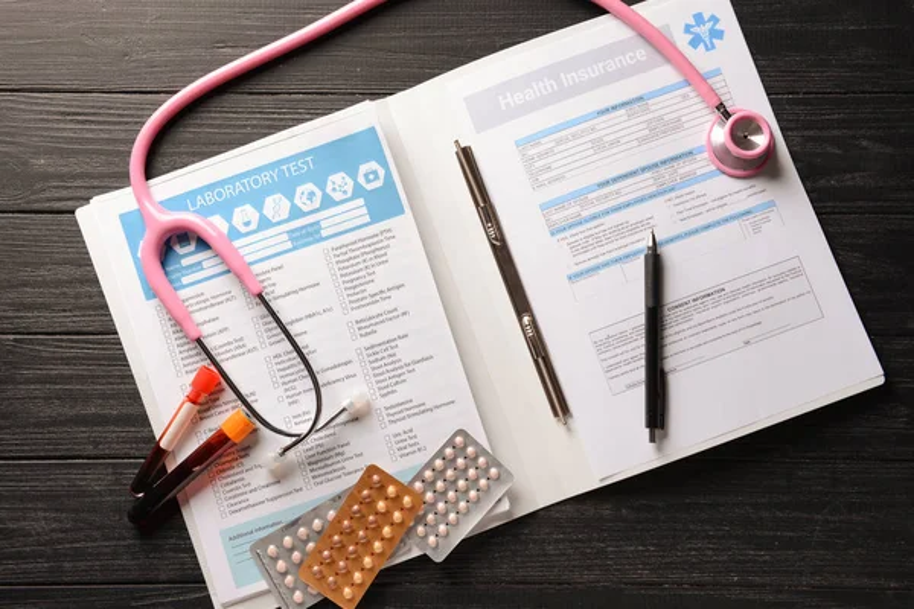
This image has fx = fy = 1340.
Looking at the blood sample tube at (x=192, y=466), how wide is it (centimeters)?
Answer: 1.4
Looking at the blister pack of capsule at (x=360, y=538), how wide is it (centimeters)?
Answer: 4.7
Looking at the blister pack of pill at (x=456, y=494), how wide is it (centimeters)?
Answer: 5.7
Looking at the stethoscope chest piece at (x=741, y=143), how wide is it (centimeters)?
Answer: 4.5
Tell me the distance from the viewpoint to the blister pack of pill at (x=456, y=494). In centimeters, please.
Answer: 92.6
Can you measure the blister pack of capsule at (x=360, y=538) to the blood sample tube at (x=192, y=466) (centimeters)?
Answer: 12.5
